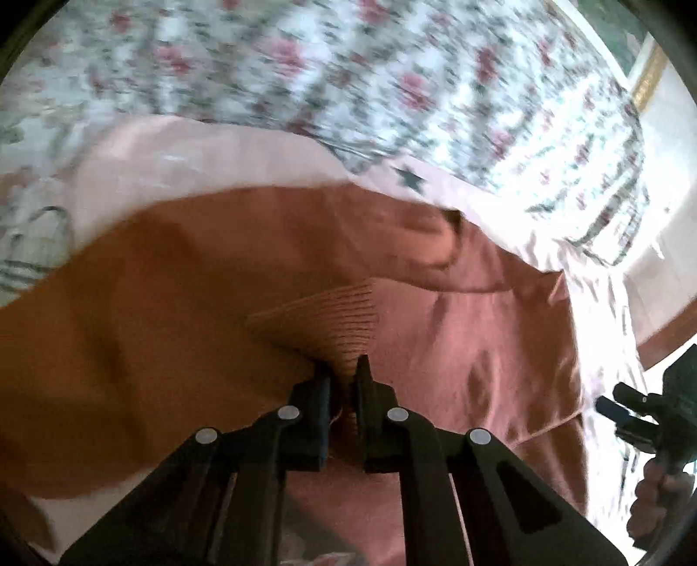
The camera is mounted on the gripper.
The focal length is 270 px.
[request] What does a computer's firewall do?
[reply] Filters network traffic to block unwanted connections.
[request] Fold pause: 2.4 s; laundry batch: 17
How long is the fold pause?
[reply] The fold pause is 2.4 s.
[request] Checking: how far is the rust-orange knit sweater @ (174, 305) from the pink cloth @ (196, 157)?
[reply] Around 162 millimeters.
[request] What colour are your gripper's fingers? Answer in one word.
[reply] Black
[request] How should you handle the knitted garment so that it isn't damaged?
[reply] Grip gently and avoid stretching it.
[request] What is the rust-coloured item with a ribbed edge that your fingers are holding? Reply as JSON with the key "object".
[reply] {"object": "sweater"}
